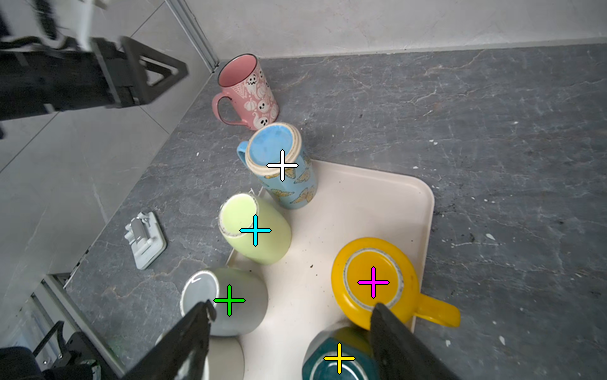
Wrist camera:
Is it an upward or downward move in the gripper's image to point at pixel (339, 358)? Down.
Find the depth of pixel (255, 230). Around 0.264 m.
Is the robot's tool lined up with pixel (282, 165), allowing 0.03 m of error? Yes.
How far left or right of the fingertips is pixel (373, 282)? 0.079 m to the right.
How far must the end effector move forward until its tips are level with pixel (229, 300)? Around 0.106 m.
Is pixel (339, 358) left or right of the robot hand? Right.
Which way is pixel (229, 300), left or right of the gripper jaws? Left.
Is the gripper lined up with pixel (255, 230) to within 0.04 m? No.
